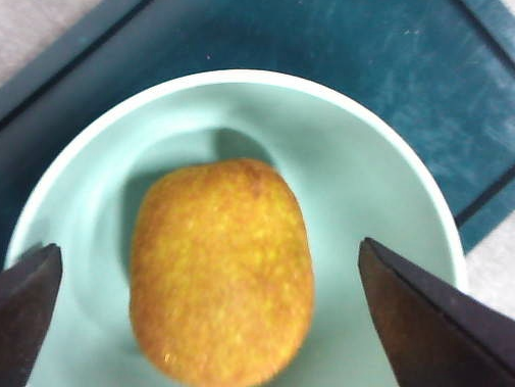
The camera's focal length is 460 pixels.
<question>Which of the image's two halves, left or right, should you print if you want the part of the bowl at <359, 162> out of the print?</question>
<answer>left</answer>
<question>To bring the bowl at <359, 162> to the middle of the view, should the viewport pan left or right?</question>
<answer>right</answer>
